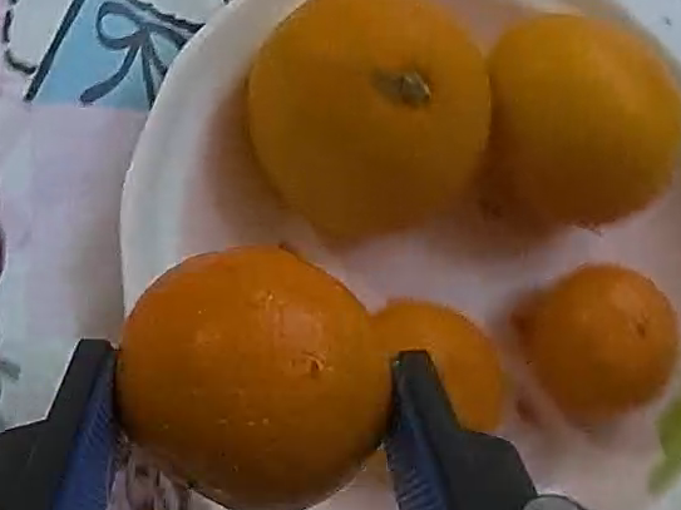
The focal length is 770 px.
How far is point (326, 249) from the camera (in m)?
0.208
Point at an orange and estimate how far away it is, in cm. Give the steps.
Position in the image: (368, 89)
Edge pixels: (248, 134), (489, 84)
Span in pixels = √((489 - 248)² + (134 - 84)²) = 246 px
Actual span ≈ 6.0 cm
Distance from the camera = focal length × actual span / span in pixels = 770 × 6.0 / 246 = 18.8 cm
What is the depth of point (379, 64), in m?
0.171
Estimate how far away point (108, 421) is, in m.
0.107
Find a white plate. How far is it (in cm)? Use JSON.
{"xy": [193, 191], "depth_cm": 19.0}
